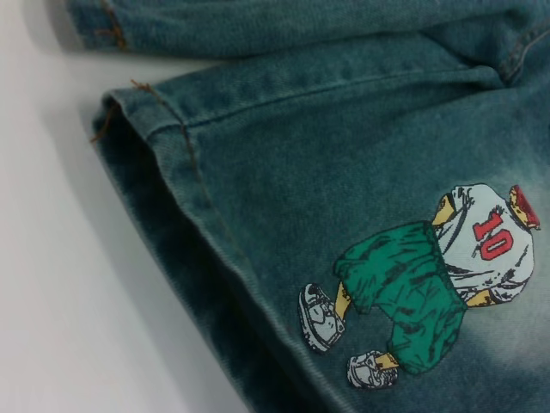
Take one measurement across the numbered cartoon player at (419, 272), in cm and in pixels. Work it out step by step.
Physical size ≈ 5.6 cm
Endpoints: (383, 231), (461, 321)
Apparent size = sqrt((461 - 383)^2 + (321 - 231)^2) = 119 px
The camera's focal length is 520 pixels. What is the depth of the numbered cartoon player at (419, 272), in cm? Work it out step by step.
Distance from the camera = focal length * physical size / apparent size = 520 * 5.6 / 119 = 24.5 cm
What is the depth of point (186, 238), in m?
0.188
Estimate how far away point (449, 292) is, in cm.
24.3
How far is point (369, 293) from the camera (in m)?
0.222
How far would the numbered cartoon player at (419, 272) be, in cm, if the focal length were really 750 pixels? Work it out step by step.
Distance from the camera = focal length * physical size / apparent size = 750 * 5.6 / 119 = 35.3 cm
